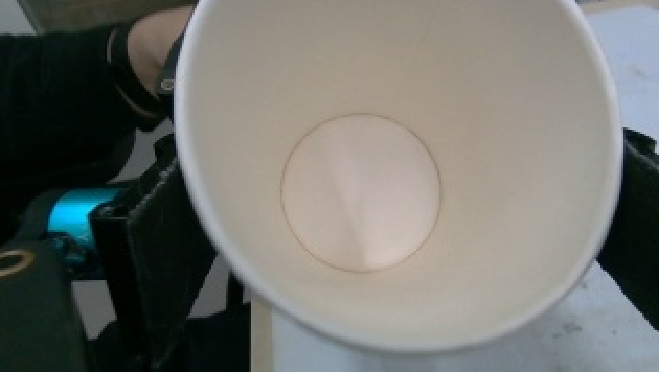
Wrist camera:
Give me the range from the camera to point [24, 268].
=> ~6.6 centimetres.
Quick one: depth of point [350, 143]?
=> ~12.8 centimetres.
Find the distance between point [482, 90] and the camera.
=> ~10.0 centimetres.
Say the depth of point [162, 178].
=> ~8.1 centimetres.
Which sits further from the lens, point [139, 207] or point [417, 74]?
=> Point [417, 74].
